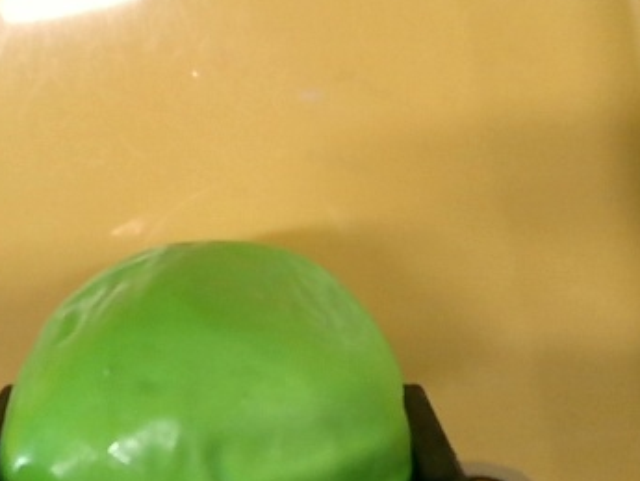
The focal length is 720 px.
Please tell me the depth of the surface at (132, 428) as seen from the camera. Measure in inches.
4.7 in
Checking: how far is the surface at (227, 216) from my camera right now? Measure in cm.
18.1 cm
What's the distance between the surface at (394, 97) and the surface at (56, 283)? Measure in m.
0.099 m
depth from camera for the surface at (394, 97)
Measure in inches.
6.9 in
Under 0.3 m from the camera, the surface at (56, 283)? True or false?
true
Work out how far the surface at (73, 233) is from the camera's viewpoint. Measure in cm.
18.2 cm
